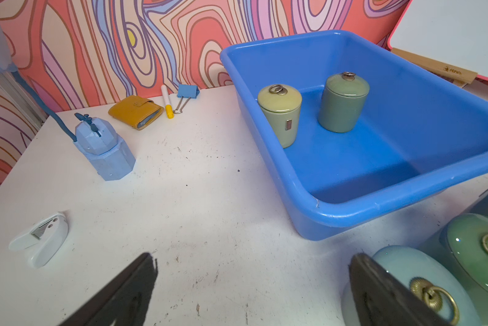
**Quick check: fingertips to the blue basket @ column 429, row 136, along the approach axis, how far?**
around 24.9 centimetres

**Quick check: fingertips to the yellow-green canister @ column 280, row 98, along the approach axis, how far?**
around 28.4 centimetres

**Quick check: fingertips to the green canister @ column 345, row 91, along the approach axis, how far?**
around 31.5 centimetres

**What lateral correction lines the TCP up with the blue basket @ column 429, row 136?**
right by 29.4 centimetres

**In this wrist-cam shot, is the green canister @ column 345, row 91 on the left or the right side of the fingers?**
right

**Could you tell me the side and height adjustment to line the gripper up with the yellow-green canister @ column 280, row 98?**
right by 4.8 centimetres, up by 0.1 centimetres

